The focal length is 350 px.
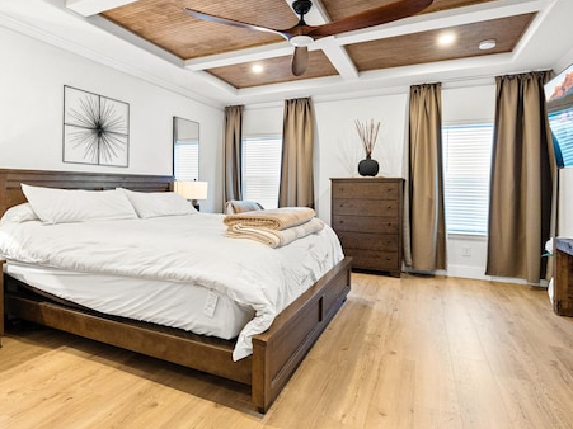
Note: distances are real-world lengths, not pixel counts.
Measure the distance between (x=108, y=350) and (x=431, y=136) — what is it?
448cm

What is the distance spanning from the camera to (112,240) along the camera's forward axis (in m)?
2.29

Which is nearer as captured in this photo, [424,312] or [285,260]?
[285,260]

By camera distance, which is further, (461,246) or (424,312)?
(461,246)

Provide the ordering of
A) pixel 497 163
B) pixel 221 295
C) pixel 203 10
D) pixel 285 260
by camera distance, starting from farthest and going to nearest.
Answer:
1. pixel 497 163
2. pixel 203 10
3. pixel 285 260
4. pixel 221 295

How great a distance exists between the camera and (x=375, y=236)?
16.0 ft

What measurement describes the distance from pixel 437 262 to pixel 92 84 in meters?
4.80

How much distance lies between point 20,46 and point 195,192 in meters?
2.39

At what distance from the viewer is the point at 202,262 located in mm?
1958

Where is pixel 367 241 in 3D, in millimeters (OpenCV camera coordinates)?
(1073, 356, 4921)

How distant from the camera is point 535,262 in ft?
14.7

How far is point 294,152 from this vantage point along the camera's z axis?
5538mm

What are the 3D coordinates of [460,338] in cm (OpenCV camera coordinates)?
(134, 96, 294)

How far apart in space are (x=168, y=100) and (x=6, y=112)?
216 centimetres

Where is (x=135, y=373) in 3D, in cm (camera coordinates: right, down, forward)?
(-95, 99, 219)

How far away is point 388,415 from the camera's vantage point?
1919 millimetres

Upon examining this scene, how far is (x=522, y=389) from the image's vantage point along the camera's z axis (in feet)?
7.31

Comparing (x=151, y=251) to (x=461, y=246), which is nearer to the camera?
(x=151, y=251)

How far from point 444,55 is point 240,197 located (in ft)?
11.6

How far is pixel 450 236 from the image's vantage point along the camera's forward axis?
5.01m

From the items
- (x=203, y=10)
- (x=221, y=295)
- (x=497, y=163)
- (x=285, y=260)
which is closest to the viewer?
(x=221, y=295)

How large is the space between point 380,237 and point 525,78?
2.59 m

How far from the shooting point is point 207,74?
4.67m
